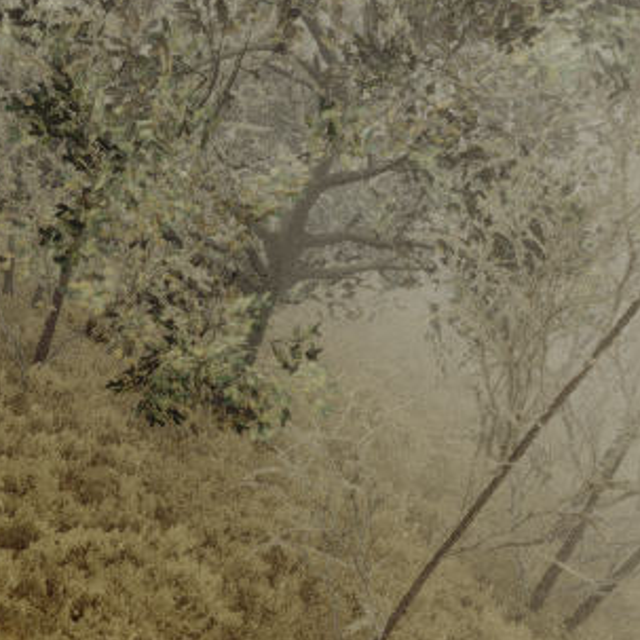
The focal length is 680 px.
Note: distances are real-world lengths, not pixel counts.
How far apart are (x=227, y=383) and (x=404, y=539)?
149 inches

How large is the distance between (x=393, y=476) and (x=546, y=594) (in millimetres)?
2852

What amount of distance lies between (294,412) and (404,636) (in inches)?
174

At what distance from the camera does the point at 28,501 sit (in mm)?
6335

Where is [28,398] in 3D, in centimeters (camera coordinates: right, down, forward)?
(-388, 104, 843)

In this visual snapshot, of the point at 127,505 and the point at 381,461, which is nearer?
the point at 127,505

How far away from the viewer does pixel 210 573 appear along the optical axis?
644cm

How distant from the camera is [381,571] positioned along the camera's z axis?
839cm

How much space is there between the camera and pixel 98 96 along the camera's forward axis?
6.16 metres

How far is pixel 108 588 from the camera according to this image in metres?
5.90

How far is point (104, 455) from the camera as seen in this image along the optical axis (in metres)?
7.98

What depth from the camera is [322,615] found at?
6.92 m

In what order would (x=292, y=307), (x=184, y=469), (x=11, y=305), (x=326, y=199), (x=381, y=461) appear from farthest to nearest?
(x=292, y=307), (x=326, y=199), (x=381, y=461), (x=11, y=305), (x=184, y=469)

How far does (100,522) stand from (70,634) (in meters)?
1.75

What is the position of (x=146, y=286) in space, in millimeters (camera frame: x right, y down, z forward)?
(-1843, -335, 7001)

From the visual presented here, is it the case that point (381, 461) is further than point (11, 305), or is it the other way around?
point (381, 461)

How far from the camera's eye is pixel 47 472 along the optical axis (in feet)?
22.9

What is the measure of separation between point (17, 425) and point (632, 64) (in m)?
7.26

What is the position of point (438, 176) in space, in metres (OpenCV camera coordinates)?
(1.13, -1.40, 7.44)

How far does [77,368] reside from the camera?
8.89 meters

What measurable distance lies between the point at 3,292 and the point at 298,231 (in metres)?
4.75

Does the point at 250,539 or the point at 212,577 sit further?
the point at 250,539

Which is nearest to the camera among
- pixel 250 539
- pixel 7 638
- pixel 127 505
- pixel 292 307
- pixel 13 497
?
pixel 7 638
